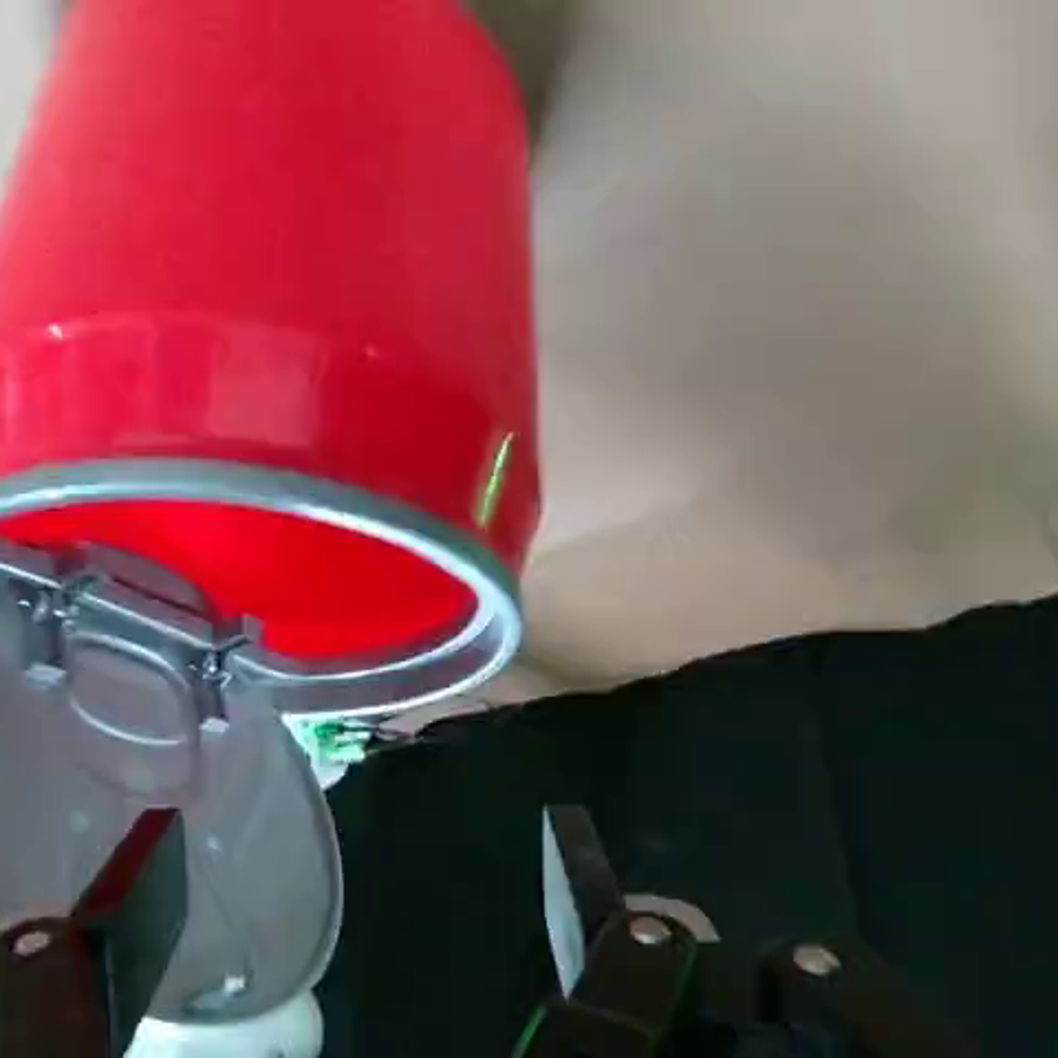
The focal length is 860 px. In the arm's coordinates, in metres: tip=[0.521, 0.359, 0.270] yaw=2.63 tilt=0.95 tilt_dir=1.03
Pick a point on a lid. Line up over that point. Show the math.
Lid: at (69, 695)
Where the gripper would land: (416, 3)
Gap right in the image: about -0.083 m
Gap up in the image: about -0.051 m
Image right, in the arm's axes = (cos(yaw), sin(yaw)) = (cos(2.63), sin(2.63)) = (-0.872, 0.490)
Image up, in the arm's axes = (-sin(yaw), cos(yaw)) = (-0.490, -0.872)
Move = gap right * image right + gap up * image up = -0.083 * (-0.872, 0.490) + (-0.051) * (-0.490, -0.872) = (0.097, 0.004) m
Goal = tip + move = (0.521, 0.359) + (0.097, 0.004) = (0.618, 0.363) m
Length of the move = sqrt(0.097^2 + 0.004^2) = 0.097 m
Already lined up (within 0.02 m)? 0.097 >= 0.02, so no
